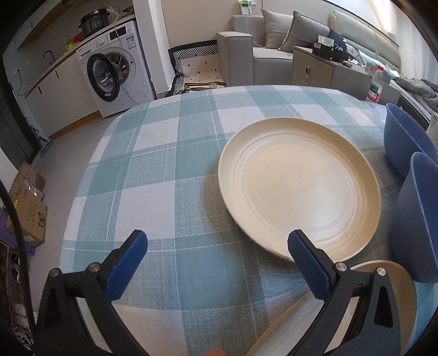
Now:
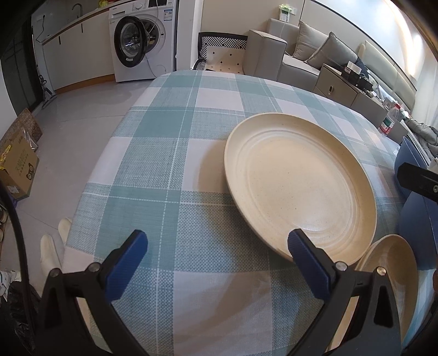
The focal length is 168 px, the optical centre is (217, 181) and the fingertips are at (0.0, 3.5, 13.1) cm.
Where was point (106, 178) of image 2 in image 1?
[72, 236]
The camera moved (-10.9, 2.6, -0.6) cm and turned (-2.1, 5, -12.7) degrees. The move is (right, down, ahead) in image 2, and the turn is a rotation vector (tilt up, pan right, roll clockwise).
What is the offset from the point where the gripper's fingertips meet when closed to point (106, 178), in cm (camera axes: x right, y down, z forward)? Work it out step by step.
In image 1: (72, 236)
Lens distortion: too large to triangulate
Depth by eye: about 14.9 cm
Right of the camera: about -11.7 cm
Down from the camera: about -0.3 cm
Offset = (right, down, depth) - fingertips = (-11.7, -0.3, 14.9) - (0.0, 3.5, 13.1) = (-11.7, -3.8, 1.8) cm
Between the fingers? no
